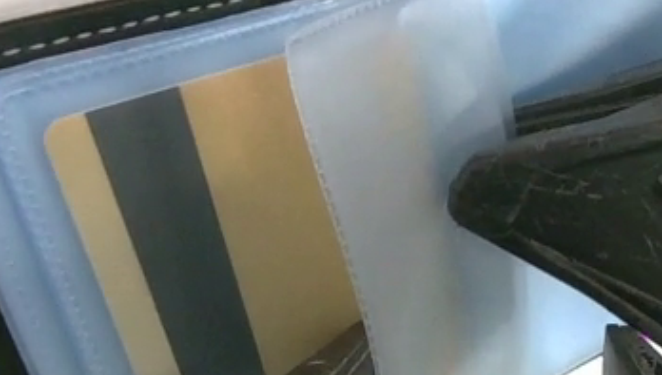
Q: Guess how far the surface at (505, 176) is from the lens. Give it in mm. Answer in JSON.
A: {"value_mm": 133}
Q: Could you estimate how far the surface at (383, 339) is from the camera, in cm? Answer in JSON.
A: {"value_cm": 14.4}
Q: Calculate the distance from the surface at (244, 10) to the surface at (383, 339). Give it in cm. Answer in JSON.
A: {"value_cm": 5.8}
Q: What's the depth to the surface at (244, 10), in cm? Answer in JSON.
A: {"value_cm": 12.9}
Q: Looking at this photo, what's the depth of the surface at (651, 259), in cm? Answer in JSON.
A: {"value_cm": 12.6}
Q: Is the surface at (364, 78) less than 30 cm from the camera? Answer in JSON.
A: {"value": true}
